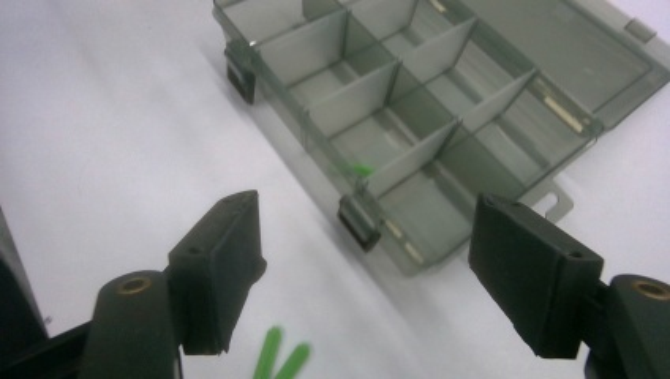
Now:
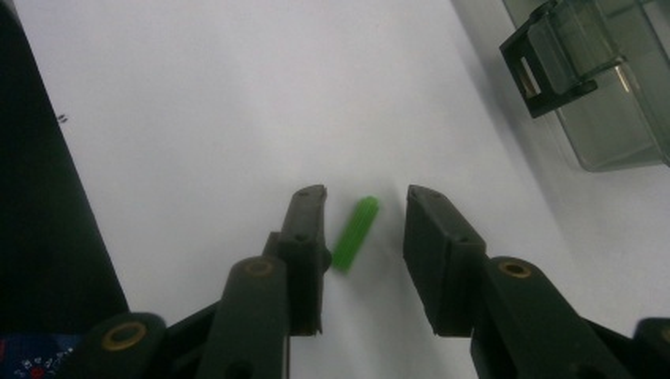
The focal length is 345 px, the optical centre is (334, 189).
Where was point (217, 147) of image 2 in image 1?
hidden
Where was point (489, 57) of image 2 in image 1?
[335, 220]
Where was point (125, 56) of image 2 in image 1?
[96, 265]
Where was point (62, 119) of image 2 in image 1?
[48, 320]
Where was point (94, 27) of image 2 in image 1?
[73, 250]
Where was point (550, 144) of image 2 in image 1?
[384, 266]
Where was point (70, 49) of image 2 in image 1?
[55, 268]
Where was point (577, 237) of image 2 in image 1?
[417, 324]
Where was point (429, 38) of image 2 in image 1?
[296, 216]
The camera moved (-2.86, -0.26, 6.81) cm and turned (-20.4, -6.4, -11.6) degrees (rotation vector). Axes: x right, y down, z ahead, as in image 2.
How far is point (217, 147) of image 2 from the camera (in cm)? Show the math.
Match in image 1: hidden, so can't triangulate
Depth by eye ≈ 11.8 cm
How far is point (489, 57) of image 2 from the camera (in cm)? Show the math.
Match in image 1: (335, 220)
Lens distortion: small
Corrected for the turn = (335, 220) rotated by (20.4, 6.4, 11.6) degrees = (381, 99)
Disparity in x = 381 − 489 = -108 px
Pixels from centre = 381 − 334 = 47 px
Depth = (focal length × move right − pixels from centre × move ahead) ÷ disparity = (345 × (-2.86) − 47 × 6.81) ÷ (-108) = (-986.7 − 320.07) ÷ (-108) = -1306.77 ÷ (-108) = 12.1 cm
